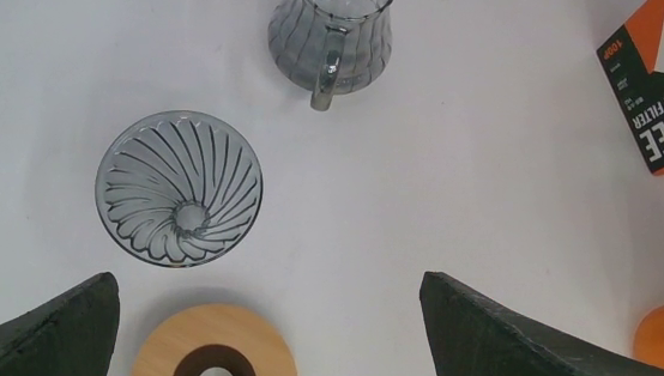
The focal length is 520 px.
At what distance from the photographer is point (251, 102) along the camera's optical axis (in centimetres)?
45.3

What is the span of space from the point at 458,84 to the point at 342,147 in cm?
12.9

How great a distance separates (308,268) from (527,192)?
207mm

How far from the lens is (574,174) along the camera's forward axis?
48.5 cm

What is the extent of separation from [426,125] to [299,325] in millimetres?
211

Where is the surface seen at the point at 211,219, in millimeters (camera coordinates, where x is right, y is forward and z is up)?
(-92, 384, -24)

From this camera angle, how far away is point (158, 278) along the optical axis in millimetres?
391

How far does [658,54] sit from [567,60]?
0.252 feet

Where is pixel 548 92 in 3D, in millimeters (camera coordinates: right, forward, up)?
(199, 508, 88)

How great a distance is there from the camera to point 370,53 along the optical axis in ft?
1.418

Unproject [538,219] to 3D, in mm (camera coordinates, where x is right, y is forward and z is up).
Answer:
(177, 464, -28)

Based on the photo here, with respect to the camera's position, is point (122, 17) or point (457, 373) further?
point (122, 17)

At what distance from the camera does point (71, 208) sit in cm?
39.5

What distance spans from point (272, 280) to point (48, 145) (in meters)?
0.218

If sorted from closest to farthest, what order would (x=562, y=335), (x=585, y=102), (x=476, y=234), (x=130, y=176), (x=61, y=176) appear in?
(x=562, y=335), (x=130, y=176), (x=61, y=176), (x=476, y=234), (x=585, y=102)

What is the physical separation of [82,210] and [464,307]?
1.182ft

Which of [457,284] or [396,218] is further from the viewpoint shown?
[396,218]

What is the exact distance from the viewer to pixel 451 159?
0.468m

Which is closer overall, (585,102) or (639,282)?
(639,282)

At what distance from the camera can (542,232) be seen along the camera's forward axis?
46.1cm

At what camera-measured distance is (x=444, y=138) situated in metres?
0.474

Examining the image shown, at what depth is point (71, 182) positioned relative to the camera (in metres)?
0.402

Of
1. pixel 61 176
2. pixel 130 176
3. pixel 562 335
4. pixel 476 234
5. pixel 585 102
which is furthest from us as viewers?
pixel 585 102
